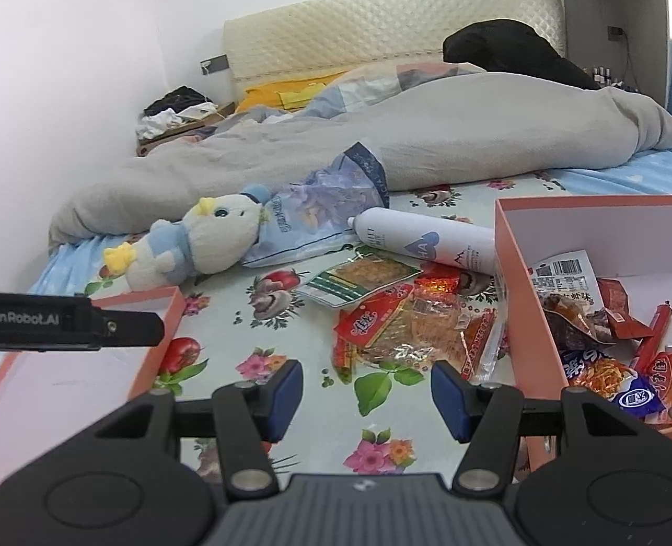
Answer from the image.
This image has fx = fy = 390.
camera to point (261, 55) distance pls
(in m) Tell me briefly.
Along the camera's viewing axis, point (261, 55) is 1.794 m out.
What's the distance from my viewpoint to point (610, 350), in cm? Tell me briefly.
In camera coordinates, point (610, 350) has a depth of 29.9 cm.
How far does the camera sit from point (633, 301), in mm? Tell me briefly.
Point (633, 301) has a depth from the camera of 359 mm.
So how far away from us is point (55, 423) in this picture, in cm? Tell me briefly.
The range from the camera to point (55, 423) is 36.1 cm.
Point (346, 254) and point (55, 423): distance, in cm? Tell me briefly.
The segment joining point (346, 254) and point (55, 423) has a length of 47.0 cm.
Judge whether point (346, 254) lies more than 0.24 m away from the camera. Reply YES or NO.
YES
